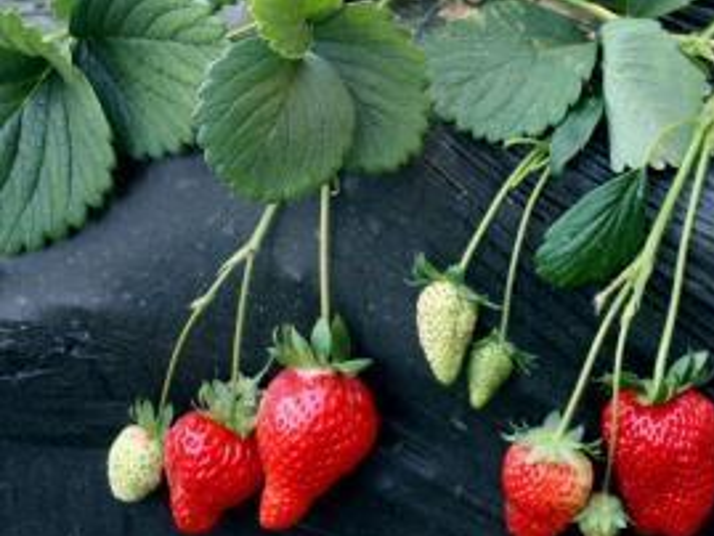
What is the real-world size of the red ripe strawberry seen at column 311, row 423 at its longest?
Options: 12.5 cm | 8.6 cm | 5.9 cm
5.9 cm
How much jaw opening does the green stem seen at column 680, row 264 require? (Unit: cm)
0.3 cm
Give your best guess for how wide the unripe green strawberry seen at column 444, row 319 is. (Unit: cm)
1.7 cm
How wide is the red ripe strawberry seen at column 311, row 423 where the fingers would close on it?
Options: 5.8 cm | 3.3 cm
3.3 cm
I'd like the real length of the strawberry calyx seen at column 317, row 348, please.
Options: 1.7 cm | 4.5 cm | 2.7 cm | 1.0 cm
2.7 cm
